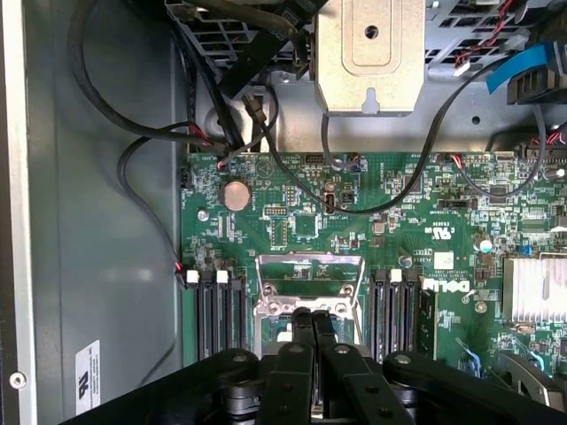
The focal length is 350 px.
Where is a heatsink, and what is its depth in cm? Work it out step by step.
Position in the image: (534, 297)
Endpoints: (534, 258), (534, 321)
Span in pixels = 321 − 258 = 63 px
True span ≈ 4.3 cm
Depth = focal length × true span ÷ span in pixels = 350 × 4.3 ÷ 63 = 23.9 cm
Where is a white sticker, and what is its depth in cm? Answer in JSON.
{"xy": [87, 359], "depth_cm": 14.5}
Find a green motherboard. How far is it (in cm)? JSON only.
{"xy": [449, 236], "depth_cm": 24.0}
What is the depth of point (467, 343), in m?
0.244
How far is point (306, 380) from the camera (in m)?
0.087
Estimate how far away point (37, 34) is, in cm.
11.8
